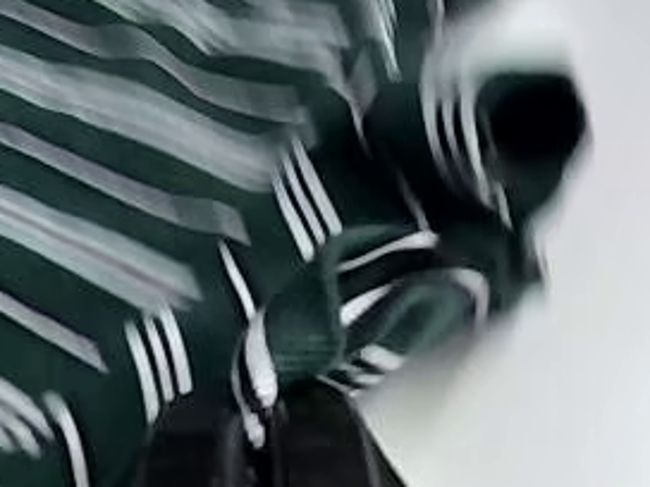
Question: Distance from camera to pixel (41,106): does it exceed 4 inches?
Answer: Yes.

Question: Give me the range from the camera to pixel (92,292).
Answer: 6.1 inches.

Question: How far is pixel (514,280) away from pixel (166,189)?
Answer: 3.2 inches.

Question: depth of pixel (48,416)
Answer: 5.6 inches.

Question: camera to pixel (125,378) distance pls
Answer: 5.7 inches.

Question: Estimate the distance between the camera and pixel (170,194).
Answer: 6.6 inches.

Question: Camera distance of pixel (166,189)?
Answer: 6.6 inches.

